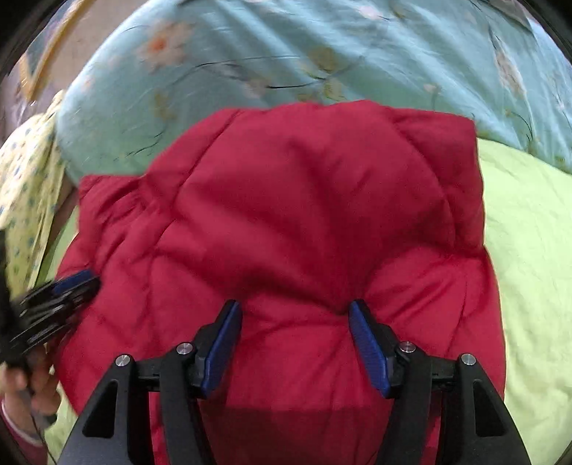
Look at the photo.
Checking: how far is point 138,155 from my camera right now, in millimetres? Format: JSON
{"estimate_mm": 347}
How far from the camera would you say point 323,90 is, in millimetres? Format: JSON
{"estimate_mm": 237}
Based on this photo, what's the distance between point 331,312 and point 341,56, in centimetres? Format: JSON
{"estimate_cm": 26.9}
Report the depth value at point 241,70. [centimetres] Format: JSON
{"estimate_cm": 23.0}
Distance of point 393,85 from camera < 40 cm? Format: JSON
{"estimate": true}
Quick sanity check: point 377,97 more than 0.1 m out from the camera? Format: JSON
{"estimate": true}
